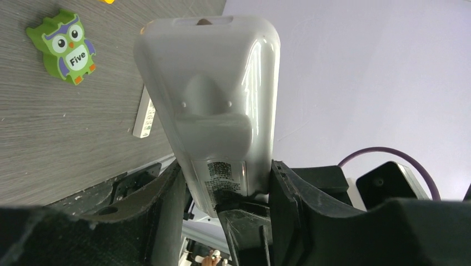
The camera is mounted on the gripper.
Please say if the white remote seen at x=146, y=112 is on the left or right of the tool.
Left, judging by the image.
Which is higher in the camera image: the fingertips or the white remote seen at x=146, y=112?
In the camera image, the white remote seen at x=146, y=112 appears higher than the fingertips.
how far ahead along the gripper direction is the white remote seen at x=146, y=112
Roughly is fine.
Still 0.25 m.
